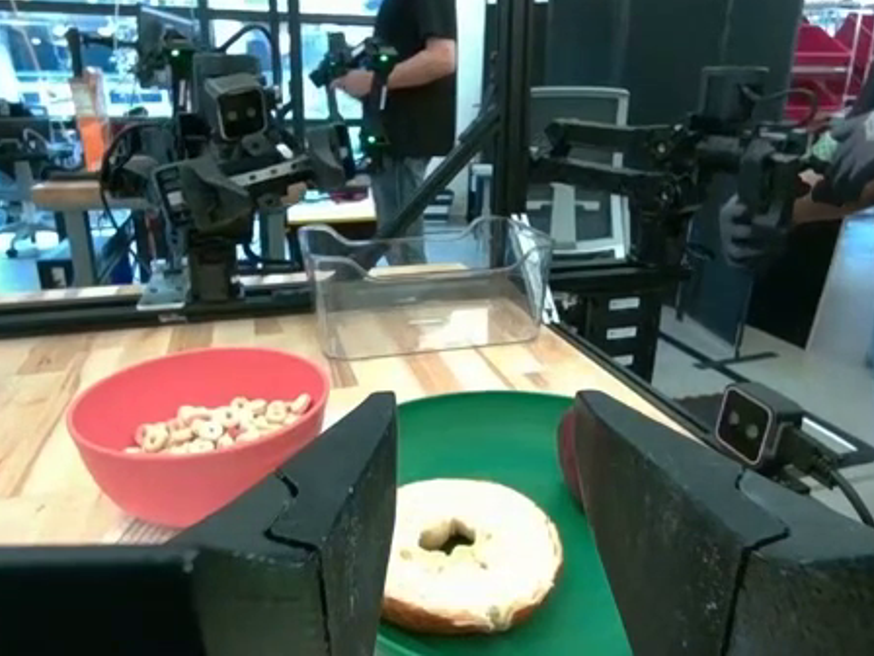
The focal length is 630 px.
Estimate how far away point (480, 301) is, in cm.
64.6
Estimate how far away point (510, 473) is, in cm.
42.3
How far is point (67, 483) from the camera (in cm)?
42.5
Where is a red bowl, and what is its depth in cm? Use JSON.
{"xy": [170, 489], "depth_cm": 32.7}
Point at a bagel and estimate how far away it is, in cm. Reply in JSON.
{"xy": [476, 545], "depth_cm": 32.2}
